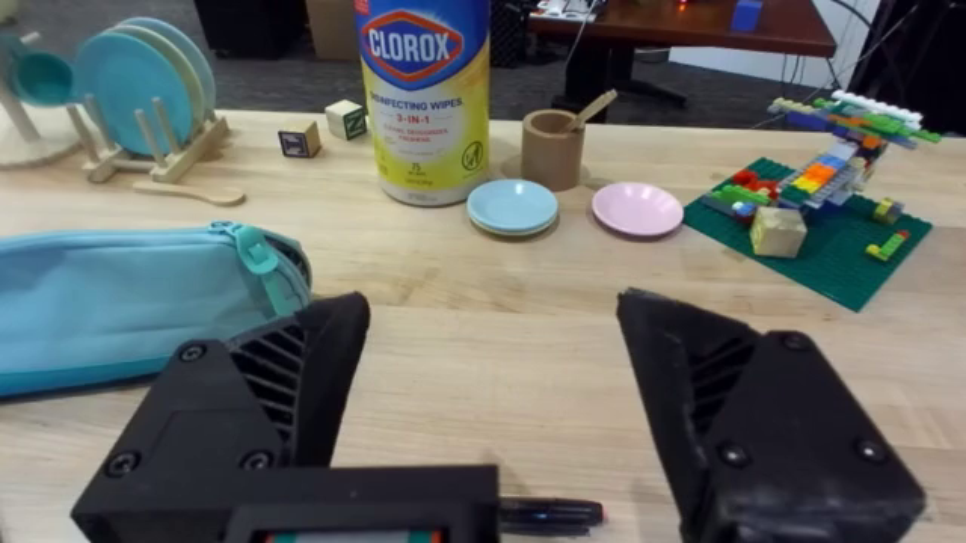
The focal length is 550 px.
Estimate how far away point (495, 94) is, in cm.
274.0
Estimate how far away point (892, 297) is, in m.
0.42
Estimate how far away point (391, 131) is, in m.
0.46
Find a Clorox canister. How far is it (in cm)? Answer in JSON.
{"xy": [424, 36], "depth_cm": 40.5}
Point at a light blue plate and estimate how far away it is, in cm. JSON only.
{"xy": [510, 204], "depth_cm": 49.0}
